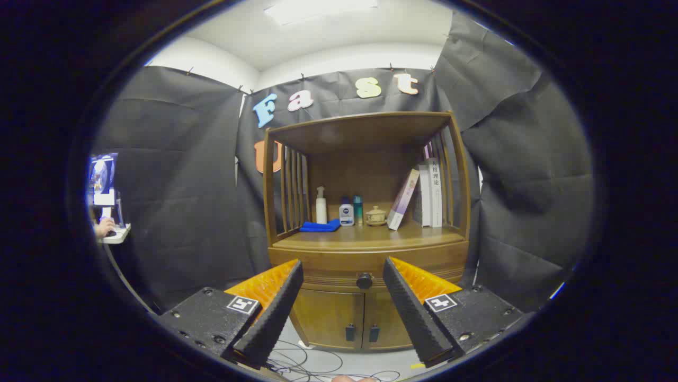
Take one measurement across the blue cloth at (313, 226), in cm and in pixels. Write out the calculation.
Actual size ≈ 15.6 cm
Edge pixels: (299, 228), (339, 224)
Size in pixels = √((339 - 299)² + (228 - 224)²) = 40 px
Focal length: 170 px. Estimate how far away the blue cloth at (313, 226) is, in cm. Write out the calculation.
Distance from the camera = focal length · actual size / size in pixels = 170 · 15.6 / 40 = 66.3 cm
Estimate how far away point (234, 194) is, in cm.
110.9
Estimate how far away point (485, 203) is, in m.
0.828
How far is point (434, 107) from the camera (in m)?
1.011
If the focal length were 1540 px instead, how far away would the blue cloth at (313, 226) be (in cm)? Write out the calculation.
Distance from the camera = focal length · actual size / size in pixels = 1540 · 15.6 / 40 = 600.6 cm
